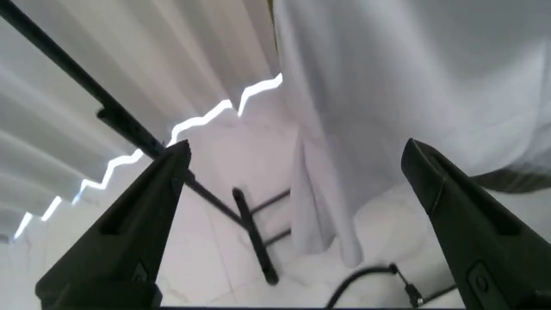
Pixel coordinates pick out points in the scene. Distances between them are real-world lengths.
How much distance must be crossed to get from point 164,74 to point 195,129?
33.4 centimetres

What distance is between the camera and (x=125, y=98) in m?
1.204

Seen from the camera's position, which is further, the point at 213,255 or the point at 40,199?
the point at 40,199

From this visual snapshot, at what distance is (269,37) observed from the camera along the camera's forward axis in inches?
49.70

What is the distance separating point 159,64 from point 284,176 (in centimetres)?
71.1

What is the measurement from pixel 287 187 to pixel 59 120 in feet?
3.301

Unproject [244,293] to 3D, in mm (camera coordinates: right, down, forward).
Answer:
(-100, 481, 978)

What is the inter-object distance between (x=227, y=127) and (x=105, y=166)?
2.213 feet

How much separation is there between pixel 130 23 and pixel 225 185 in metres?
0.725

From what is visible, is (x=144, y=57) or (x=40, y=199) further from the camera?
(x=40, y=199)

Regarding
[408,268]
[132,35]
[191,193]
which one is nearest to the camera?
[408,268]

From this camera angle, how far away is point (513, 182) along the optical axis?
84.0 centimetres

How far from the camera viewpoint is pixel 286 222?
106.4cm

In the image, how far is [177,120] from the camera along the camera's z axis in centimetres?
143.5

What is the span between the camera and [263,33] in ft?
4.104

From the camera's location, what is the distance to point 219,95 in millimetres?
1399

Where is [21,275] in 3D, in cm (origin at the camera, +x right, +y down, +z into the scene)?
(-115.5, 54.4, 126.9)

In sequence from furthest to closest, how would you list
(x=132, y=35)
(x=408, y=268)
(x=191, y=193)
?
(x=191, y=193) → (x=132, y=35) → (x=408, y=268)

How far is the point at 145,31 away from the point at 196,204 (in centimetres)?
72.3

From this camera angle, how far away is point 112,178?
4.709ft

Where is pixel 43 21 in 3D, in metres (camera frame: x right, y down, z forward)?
(-0.746, -0.441, 0.895)

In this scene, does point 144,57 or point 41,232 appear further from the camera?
point 41,232

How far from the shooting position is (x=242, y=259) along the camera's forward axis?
1.041 m
